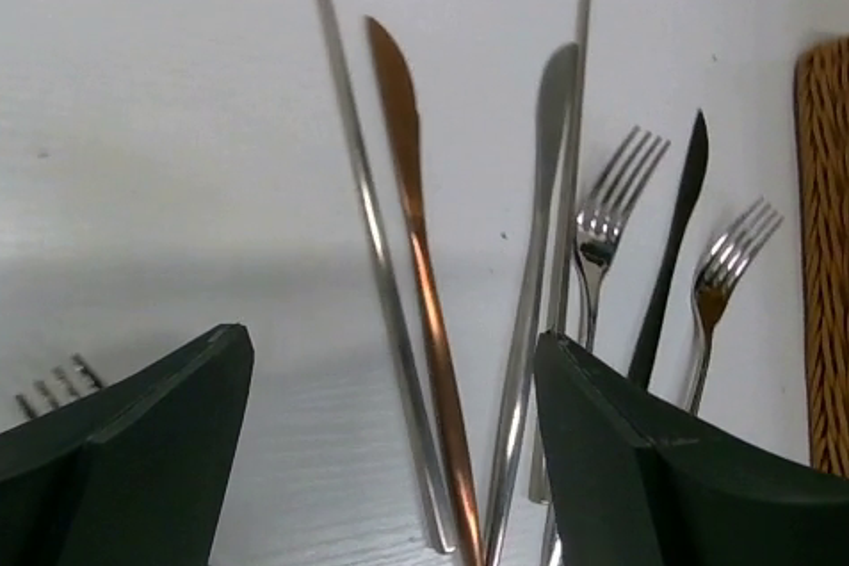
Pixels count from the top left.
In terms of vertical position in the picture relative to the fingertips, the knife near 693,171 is further up.
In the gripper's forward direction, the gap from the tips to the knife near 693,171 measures 16.4 cm.
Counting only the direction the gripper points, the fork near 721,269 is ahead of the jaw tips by 13.0 cm.
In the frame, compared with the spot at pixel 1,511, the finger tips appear higher.
